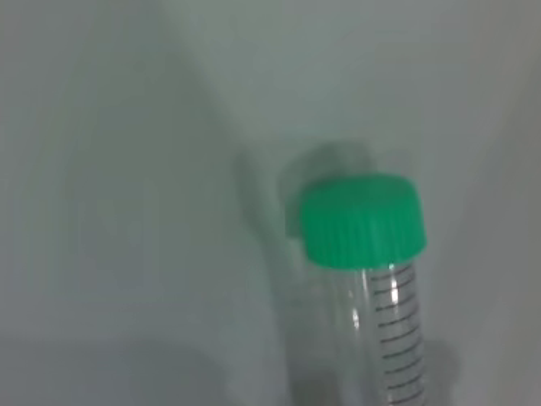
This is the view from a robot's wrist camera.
Please check if the cap's width goes beyond 0.06m.
1) Yes
2) No
2)
